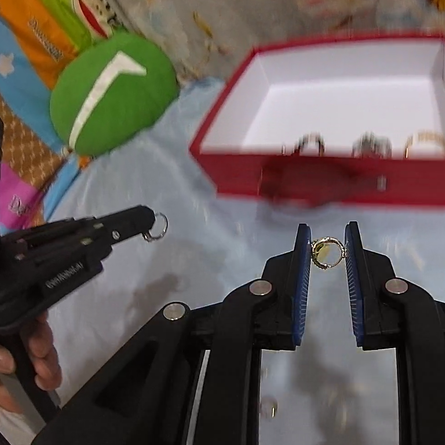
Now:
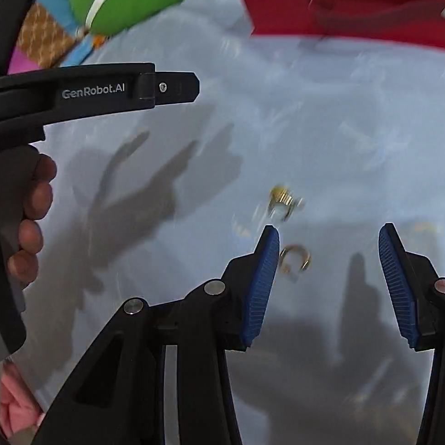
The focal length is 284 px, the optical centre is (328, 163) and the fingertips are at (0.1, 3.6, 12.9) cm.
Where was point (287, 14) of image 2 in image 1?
[242, 183]
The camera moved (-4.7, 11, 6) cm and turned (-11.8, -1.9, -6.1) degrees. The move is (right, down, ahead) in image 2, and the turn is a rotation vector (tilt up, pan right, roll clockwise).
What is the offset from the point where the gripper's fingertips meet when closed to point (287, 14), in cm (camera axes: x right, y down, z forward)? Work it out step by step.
In image 1: (242, 183)
Lens distortion: too large to triangulate
Depth: about 28.5 cm
Right of the camera: about -4.7 cm
Down from the camera: about -16.7 cm
From the fingertips = (right, down, depth) - fingertips = (-4.7, -16.7, 28.5) - (0.1, 3.6, 12.9) = (-4.8, -20.3, 15.6) cm
If I closed now, would that point be between the fingertips? no
